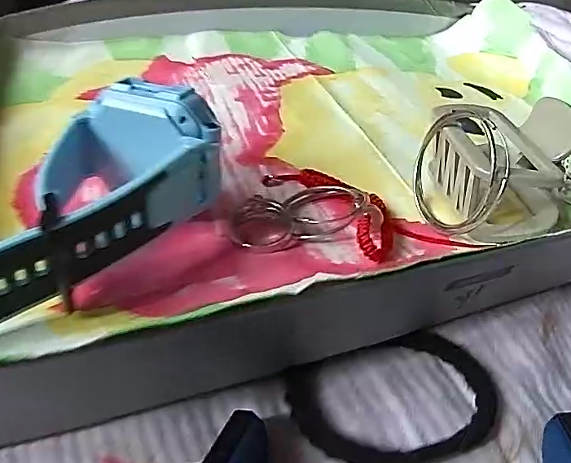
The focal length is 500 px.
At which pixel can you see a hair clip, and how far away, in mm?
[494,172], 156 mm

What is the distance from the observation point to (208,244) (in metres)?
0.158

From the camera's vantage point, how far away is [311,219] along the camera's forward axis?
172 mm

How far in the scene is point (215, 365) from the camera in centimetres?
11.3

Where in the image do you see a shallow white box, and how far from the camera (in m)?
[276,361], 0.122 m

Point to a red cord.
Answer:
[366,233]

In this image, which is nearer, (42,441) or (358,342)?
(42,441)

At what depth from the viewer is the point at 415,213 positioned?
181 mm

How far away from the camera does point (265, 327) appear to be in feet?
0.356

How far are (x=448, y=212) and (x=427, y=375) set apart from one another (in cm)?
7.0

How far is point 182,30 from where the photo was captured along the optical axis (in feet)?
0.963

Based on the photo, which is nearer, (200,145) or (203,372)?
(203,372)

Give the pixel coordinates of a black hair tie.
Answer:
(389, 402)

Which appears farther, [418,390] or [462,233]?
[462,233]

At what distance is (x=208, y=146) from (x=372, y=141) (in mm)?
96

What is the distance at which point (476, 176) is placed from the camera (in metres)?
0.159

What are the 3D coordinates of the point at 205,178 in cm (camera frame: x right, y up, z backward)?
(-2.4, 1.6, -14.9)

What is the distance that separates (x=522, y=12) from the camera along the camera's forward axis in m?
0.309

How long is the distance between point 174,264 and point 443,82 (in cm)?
21.1

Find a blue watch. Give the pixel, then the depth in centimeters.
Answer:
[85,210], 11.6 centimeters

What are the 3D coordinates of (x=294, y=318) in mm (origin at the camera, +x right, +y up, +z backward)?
(2, -19, -110)

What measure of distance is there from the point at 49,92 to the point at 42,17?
67 mm
